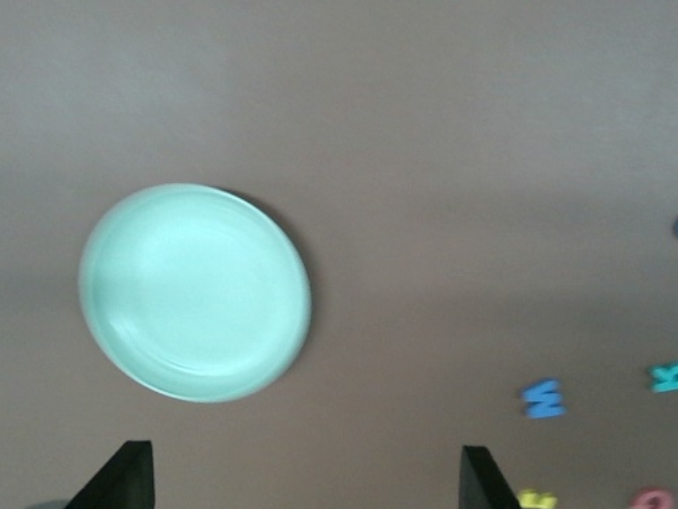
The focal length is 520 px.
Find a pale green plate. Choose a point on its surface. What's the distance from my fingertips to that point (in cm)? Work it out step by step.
Where the fingertips would meet: pixel (307, 471), depth ≈ 16.4 cm
Pale green plate: pixel (194, 284), depth ≈ 47.9 cm
Ahead = object depth - fingertip depth = 47.9 - 16.4 = 31.5 cm
Right of the fingertips ≈ -12.4 cm
Down from the fingertips ≈ -5.2 cm
Distance = √(ahead² + right² + down²) = √(31.5² + (-12.4)² + (-5.2)²) = 34.2 cm
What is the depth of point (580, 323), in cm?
49.2
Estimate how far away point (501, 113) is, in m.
0.444
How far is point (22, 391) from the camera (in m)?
0.512
